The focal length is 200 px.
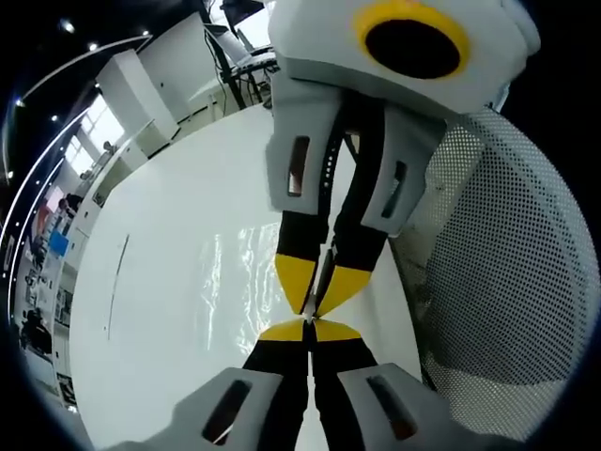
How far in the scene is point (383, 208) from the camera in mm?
96

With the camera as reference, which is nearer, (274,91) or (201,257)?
(274,91)

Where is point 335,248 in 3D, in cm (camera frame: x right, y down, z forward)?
(1.7, 1.2, 11.3)

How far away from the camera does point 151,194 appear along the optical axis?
47.8 cm

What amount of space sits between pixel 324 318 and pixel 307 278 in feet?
0.351

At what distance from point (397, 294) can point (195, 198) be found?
40.8 centimetres

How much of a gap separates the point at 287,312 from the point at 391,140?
7.83 inches

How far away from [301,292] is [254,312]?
12.9 cm

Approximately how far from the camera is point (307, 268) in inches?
4.51

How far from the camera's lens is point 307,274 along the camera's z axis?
116mm

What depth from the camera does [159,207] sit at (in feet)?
1.371

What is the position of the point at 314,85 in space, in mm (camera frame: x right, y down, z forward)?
(3, -58, 67)

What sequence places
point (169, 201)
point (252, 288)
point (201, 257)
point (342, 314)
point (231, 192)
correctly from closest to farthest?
point (342, 314), point (252, 288), point (201, 257), point (231, 192), point (169, 201)

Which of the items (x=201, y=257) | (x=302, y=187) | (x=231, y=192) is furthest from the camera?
(x=231, y=192)

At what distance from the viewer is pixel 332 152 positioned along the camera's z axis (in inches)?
3.56

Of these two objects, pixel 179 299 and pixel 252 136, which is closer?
pixel 179 299

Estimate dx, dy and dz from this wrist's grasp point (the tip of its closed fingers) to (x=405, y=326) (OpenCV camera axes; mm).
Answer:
(105, 53, 46)

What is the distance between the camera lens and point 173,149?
0.642 meters

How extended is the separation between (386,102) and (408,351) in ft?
0.693

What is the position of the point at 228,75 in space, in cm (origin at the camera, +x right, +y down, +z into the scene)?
(-32.2, -62.7, 60.2)

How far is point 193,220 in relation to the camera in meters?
0.341

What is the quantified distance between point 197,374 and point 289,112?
0.301 metres

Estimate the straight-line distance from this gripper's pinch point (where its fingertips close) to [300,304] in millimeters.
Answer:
4

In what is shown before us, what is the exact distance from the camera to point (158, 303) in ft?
0.842

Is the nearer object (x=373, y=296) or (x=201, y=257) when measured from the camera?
(x=373, y=296)

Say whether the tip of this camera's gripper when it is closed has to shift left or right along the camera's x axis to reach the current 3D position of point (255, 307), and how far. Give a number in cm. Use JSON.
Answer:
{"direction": "left", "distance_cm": 5.9}

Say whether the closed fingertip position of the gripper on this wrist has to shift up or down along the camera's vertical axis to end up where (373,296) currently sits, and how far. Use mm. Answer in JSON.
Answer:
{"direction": "down", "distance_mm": 25}
